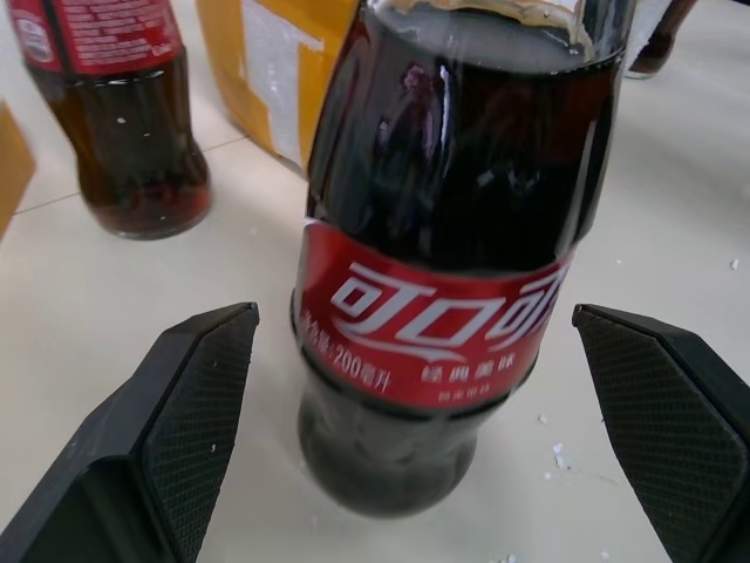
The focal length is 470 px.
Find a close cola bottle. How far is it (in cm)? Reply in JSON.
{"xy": [106, 59], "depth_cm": 15.9}
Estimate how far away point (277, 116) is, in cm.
23.4
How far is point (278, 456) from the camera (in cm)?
15.3
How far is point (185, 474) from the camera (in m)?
0.07
